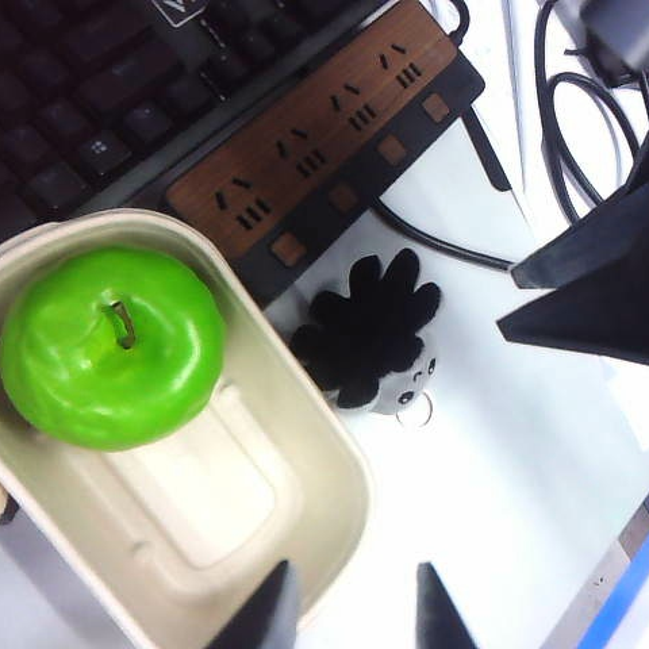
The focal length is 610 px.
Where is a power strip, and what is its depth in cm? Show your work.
Pixel: (298, 175)
Edges: (285, 95), (374, 197)
Span in pixels = sqrt((374 - 285)^2 + (197 - 95)^2) = 135 px
True span ≈ 6.7 cm
Distance from the camera = focal length * true span / span in pixels = 610 * 6.7 / 135 = 30.3 cm
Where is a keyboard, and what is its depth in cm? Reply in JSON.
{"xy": [96, 93], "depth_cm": 25.8}
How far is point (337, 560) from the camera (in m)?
0.277
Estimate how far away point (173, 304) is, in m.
0.229
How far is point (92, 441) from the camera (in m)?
0.221
